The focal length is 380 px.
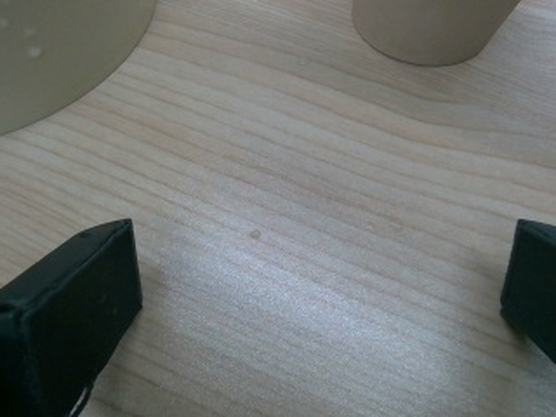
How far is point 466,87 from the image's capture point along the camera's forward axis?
128 millimetres

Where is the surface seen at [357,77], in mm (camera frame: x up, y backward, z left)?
(46, -130, -28)

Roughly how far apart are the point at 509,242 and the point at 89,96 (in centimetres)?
13.9

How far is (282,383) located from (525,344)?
6.1 centimetres

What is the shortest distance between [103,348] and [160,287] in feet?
0.093

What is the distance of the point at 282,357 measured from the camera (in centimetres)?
9.1

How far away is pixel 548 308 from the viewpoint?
73mm

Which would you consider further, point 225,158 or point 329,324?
point 225,158

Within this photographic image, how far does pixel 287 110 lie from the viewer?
12.5cm

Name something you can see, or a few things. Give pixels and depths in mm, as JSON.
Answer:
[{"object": "bowl", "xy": [16, 59], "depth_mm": 107}]

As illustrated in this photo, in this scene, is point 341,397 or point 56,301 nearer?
point 56,301

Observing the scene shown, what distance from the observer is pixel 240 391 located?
8.8 centimetres

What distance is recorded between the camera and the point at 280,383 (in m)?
0.089

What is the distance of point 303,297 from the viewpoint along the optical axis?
97 mm

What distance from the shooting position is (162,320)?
3.77 inches

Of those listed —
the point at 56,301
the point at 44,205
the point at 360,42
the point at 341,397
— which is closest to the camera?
the point at 56,301

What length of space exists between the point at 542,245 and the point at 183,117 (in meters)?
0.105

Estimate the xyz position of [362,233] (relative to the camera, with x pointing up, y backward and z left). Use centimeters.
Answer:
(-0.7, -10.5, -2.4)
